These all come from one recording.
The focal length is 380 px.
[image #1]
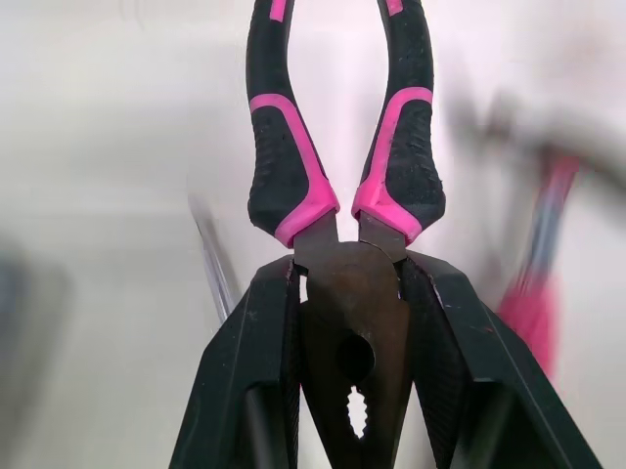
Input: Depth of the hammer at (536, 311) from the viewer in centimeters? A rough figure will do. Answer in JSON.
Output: {"answer_cm": 15}
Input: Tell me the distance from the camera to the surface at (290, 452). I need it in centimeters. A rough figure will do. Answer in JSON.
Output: {"answer_cm": 7}
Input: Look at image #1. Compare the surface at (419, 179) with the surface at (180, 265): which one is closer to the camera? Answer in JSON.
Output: {"answer": "surface at (419, 179)"}
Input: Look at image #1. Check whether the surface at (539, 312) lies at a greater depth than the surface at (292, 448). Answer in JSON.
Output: {"answer": true}
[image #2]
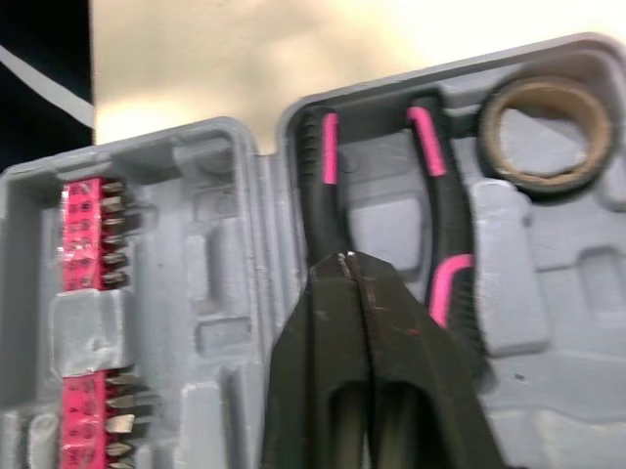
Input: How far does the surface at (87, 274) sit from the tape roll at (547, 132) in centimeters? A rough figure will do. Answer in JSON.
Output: {"answer_cm": 18}
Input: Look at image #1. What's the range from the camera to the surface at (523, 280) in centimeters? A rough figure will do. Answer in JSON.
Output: {"answer_cm": 16}
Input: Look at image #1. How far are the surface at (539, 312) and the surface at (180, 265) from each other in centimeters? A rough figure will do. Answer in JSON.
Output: {"answer_cm": 15}
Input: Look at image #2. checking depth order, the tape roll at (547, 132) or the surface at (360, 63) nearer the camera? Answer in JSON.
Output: {"answer": "tape roll at (547, 132)"}
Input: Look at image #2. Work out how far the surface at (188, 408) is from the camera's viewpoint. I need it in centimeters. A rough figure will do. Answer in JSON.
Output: {"answer_cm": 13}
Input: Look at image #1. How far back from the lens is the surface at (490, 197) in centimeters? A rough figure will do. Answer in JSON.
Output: {"answer_cm": 18}
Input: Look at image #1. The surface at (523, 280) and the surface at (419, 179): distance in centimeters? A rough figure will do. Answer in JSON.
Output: {"answer_cm": 10}
